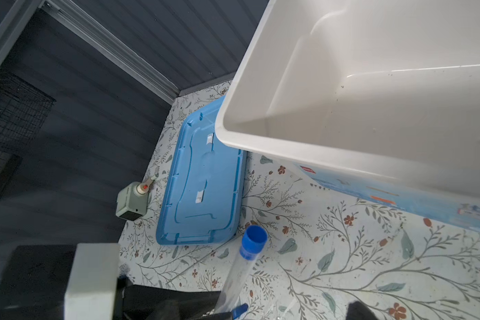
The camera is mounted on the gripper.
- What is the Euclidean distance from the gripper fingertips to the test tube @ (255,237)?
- Approximately 58 millimetres
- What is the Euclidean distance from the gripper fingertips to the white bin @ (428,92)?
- Approximately 337 millimetres
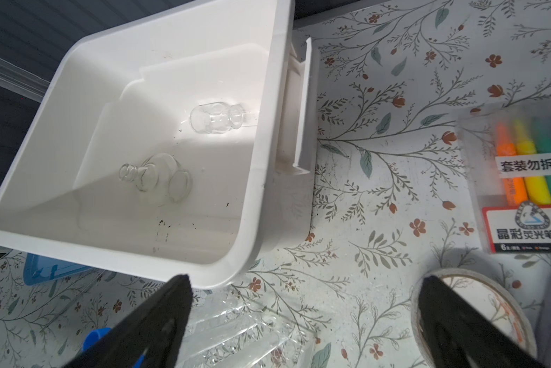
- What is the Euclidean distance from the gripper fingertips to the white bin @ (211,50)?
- Approximately 283 millimetres
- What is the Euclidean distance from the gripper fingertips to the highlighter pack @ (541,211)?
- Approximately 247 millimetres
